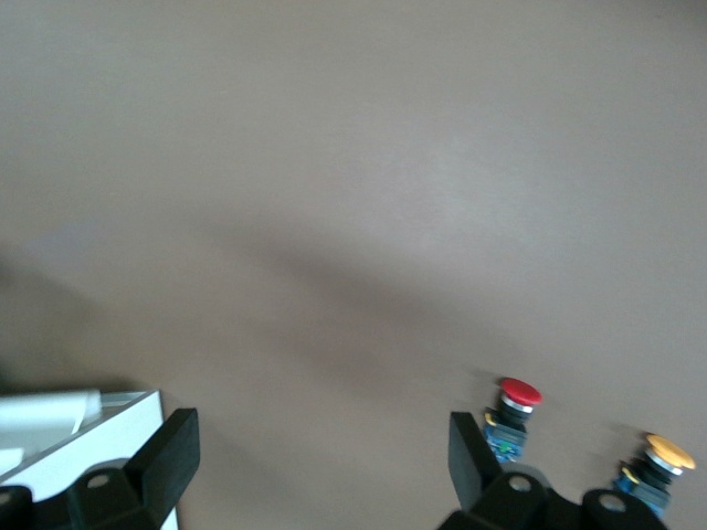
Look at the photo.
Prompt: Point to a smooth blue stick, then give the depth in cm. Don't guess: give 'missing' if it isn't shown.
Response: missing

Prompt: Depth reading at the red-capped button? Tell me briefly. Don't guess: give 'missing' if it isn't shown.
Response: The depth at the red-capped button is 40.5 centimetres.

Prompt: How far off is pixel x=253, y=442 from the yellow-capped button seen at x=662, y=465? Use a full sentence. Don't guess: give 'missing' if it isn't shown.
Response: Pixel x=253, y=442 lies at a distance from the yellow-capped button seen at x=662, y=465 of about 40.7 centimetres.

